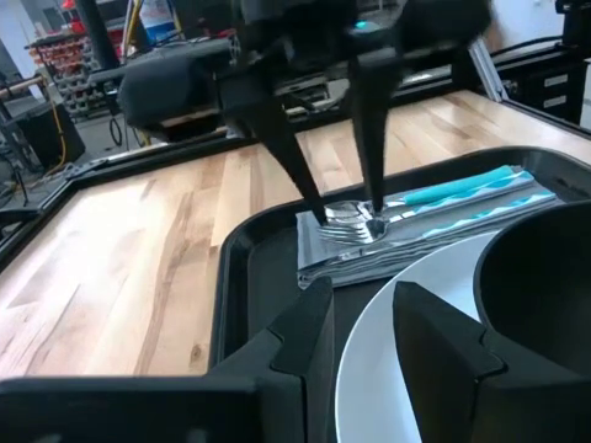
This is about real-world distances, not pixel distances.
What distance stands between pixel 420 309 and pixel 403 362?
0.77 inches

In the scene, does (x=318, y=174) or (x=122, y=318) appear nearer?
(x=122, y=318)

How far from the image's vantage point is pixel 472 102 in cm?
60.8

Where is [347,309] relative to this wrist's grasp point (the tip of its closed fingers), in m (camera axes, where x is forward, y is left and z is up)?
(0.193, -0.021, -0.047)

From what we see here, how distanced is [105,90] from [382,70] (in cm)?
98.8

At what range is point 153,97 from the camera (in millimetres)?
191

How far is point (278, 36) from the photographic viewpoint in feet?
0.624

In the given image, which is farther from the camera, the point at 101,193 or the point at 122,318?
the point at 101,193

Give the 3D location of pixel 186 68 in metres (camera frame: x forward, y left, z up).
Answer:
(0.191, 0.051, 0.072)

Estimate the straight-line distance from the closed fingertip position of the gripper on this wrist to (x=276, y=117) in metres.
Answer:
0.123

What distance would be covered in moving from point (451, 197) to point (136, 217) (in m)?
0.406

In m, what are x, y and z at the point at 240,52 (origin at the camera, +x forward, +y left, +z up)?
(0.194, 0.026, 0.081)

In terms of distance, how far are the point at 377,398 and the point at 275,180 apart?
0.365 metres

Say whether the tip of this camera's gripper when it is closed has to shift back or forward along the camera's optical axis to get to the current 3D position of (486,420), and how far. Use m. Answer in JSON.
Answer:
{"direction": "back", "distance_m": 0.053}

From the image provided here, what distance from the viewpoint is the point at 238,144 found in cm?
68.1

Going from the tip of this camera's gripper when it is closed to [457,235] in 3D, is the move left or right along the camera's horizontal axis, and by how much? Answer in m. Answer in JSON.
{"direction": "right", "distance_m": 0.122}

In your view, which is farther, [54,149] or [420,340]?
[54,149]

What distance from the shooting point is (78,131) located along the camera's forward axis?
12.175ft

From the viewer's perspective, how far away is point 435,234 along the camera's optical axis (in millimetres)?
343

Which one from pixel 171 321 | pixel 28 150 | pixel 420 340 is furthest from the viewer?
pixel 28 150

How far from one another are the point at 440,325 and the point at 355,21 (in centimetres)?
16.6

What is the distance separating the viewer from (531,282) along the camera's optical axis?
0.201m

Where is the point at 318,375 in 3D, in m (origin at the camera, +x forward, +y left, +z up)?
(0.073, -0.004, -0.028)

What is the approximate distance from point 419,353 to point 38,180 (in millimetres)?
3866

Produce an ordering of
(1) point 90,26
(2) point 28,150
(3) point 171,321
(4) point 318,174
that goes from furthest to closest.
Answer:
(2) point 28,150, (1) point 90,26, (4) point 318,174, (3) point 171,321

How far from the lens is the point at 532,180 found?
0.375 m

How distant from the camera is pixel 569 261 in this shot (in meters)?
0.205
